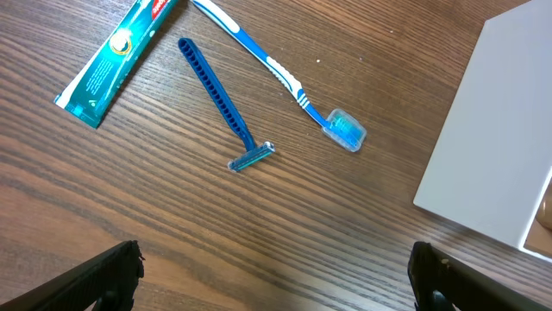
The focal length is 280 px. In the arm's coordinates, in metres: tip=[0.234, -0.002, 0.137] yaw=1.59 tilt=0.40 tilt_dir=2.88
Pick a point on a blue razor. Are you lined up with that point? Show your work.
Blue razor: at (257, 152)
Where the gripper would land: (255, 182)
Offset right in the image ≈ 0.000 m
Offset up in the image ≈ 0.026 m
Image right, in the arm's axes = (cos(yaw), sin(yaw)) = (cos(1.59), sin(1.59)) = (-0.019, 1.000)
Image up, in the arm's axes = (-sin(yaw), cos(yaw)) = (-1.000, -0.019)
Move = offset right · image right + offset up · image up = 0.000 · (-0.019, 1.000) + 0.026 · (-1.000, -0.019) = (-0.026, 0.000) m
Target = tip + move = (0.234, -0.002) + (-0.026, 0.000) = (0.208, -0.002) m
Distance to move = √((-0.026)² + 0.000²) = 0.026 m
Lined up (within 0.02 m)? 0.026 ≥ 0.02, so no
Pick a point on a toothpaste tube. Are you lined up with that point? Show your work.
Toothpaste tube: at (84, 98)
Where the gripper would land: (255, 182)
Offset right in the image ≈ -0.134 m
Offset up in the image ≈ 0.068 m
Image right, in the arm's axes = (cos(yaw), sin(yaw)) = (cos(1.59), sin(1.59)) = (-0.019, 1.000)
Image up, in the arm's axes = (-sin(yaw), cos(yaw)) = (-1.000, -0.019)
Move = offset right · image right + offset up · image up = -0.134 · (-0.019, 1.000) + 0.068 · (-1.000, -0.019) = (-0.065, -0.135) m
Target = tip + move = (0.234, -0.002) + (-0.065, -0.135) = (0.169, -0.137) m
Distance to move = √((-0.065)² + (-0.135)²) = 0.150 m
Lined up (within 0.02 m)? 0.150 ≥ 0.02, so no
